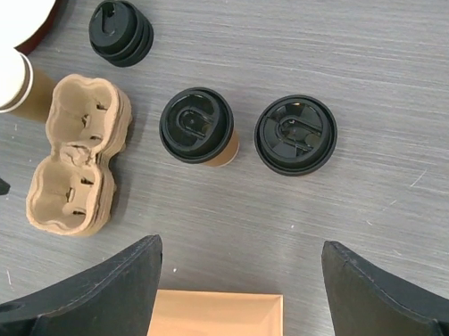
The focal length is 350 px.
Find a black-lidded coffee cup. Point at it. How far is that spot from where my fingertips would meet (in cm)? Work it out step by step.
Where the fingertips would meet: at (240, 247), depth ≈ 14.9 cm
Black-lidded coffee cup: at (198, 135), depth ≈ 38.8 cm
Forward = object depth - fingertip depth = 38.8 - 14.9 = 23.9 cm
Right of the fingertips ≈ -5.1 cm
Down from the fingertips ≈ -9.6 cm
Straight-line distance = sqrt(forward^2 + right^2 + down^2) = sqrt(23.9^2 + (-5.1)^2 + (-9.6)^2) = 26.3 cm
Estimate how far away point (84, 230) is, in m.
0.447
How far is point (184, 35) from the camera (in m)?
0.525
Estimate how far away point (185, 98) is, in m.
0.401
